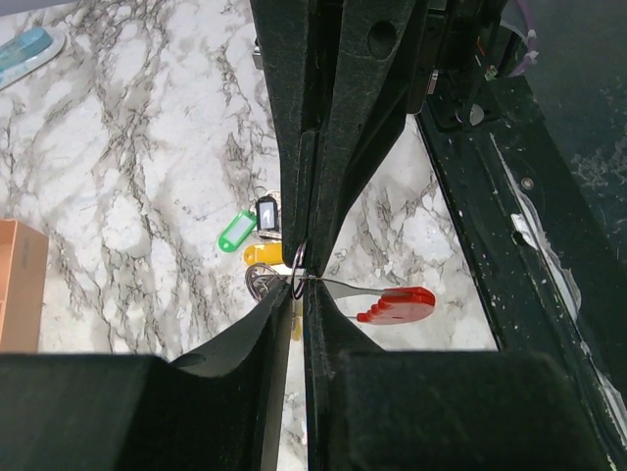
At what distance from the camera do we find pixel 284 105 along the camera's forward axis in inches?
4.55

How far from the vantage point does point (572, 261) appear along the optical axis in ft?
1.14

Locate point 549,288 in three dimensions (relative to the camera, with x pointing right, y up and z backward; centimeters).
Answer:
(20.9, -4.3, -34.3)

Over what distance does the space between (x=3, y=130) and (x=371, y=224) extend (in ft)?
1.52

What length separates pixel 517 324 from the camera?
0.33 metres

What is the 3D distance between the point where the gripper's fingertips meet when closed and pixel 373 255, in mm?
228

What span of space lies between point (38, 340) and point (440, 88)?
19.16 inches

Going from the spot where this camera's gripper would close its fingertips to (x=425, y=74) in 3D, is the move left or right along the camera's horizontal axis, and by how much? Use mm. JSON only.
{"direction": "right", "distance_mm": 48}

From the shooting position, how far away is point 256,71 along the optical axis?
47.1 cm

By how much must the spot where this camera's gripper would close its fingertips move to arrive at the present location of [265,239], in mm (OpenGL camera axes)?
(-44, 19, -234)

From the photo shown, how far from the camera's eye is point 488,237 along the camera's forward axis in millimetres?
366

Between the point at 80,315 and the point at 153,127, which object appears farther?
the point at 153,127

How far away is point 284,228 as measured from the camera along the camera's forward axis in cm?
13.3

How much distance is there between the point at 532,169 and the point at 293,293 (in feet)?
1.14

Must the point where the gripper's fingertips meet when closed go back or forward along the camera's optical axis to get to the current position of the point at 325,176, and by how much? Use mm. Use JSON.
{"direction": "back", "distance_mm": 27}

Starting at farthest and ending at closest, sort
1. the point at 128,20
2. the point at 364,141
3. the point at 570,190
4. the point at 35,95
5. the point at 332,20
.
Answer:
the point at 128,20 > the point at 35,95 > the point at 570,190 > the point at 364,141 > the point at 332,20

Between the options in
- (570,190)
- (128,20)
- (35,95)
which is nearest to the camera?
(570,190)

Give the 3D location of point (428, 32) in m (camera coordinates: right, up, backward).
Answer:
(0.037, 0.069, -0.127)

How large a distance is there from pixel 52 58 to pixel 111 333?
1.303ft

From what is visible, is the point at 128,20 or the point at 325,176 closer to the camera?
the point at 325,176

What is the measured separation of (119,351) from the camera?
0.35 m

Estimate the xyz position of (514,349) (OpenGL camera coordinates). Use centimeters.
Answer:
(16.9, -9.3, -32.6)

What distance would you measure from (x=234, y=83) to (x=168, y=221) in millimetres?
191

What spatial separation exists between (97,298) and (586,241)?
470 millimetres

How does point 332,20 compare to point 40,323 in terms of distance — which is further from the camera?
point 40,323

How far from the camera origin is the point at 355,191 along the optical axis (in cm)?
15.2

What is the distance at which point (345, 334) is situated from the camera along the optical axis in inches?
3.57
